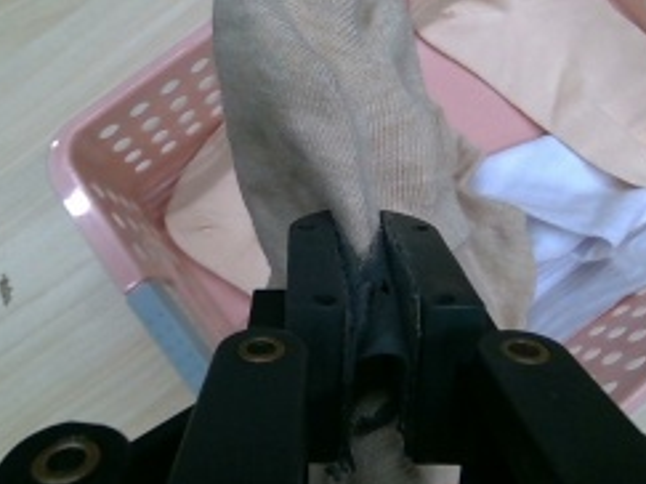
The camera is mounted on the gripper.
**Question:** Where in the image do you see a tan sock, and how far from the camera (in millimetres)? Don't guess: give "N/A" if it isn't shown.
**Answer:** (330, 99), 109 millimetres

**Question:** Going by depth from the camera, is pixel (495, 227) the nearer one relative to the peach sock at (583, 78)? Don't guess: give "N/A" if it isn't shown.
**Answer:** Yes

**Question:** Is pixel (203, 203) at a shallower depth than pixel (304, 312)?
**Answer:** No

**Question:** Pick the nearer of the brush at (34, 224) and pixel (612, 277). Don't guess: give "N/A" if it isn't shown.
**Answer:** N/A

